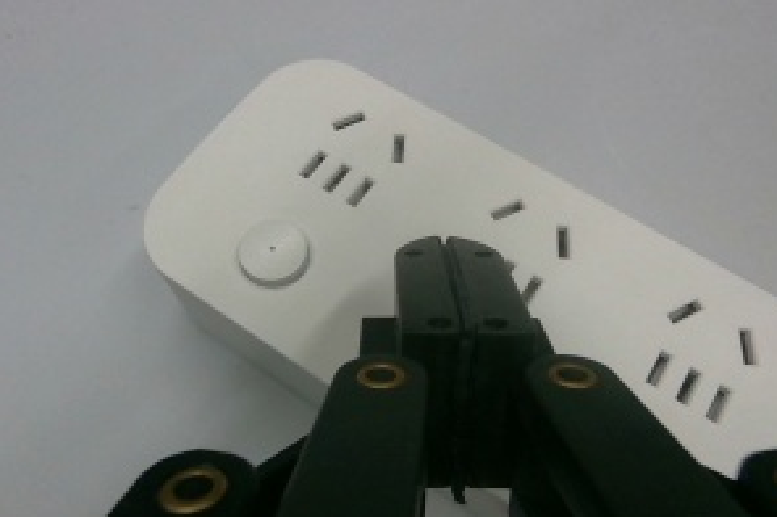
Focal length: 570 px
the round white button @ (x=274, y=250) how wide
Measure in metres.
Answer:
approx. 0.014 metres
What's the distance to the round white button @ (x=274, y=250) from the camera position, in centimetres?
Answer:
approx. 11.6 centimetres
